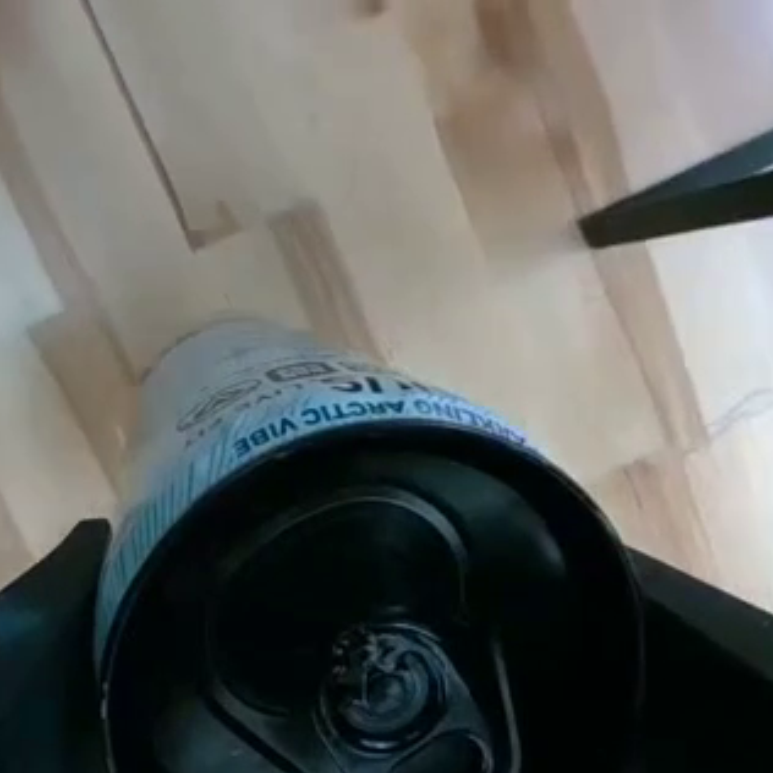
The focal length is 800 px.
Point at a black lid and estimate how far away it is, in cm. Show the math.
Position in the image: (373, 666)
Edge pixels: (108, 649), (637, 649)
Size in pixels = 637 − 108 = 529 px
Physical size ≈ 5.4 cm
Depth = focal length × physical size ÷ size in pixels = 800 × 5.4 ÷ 529 = 8.2 cm
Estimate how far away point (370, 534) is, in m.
0.078
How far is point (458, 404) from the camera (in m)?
0.079
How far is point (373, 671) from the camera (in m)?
0.078
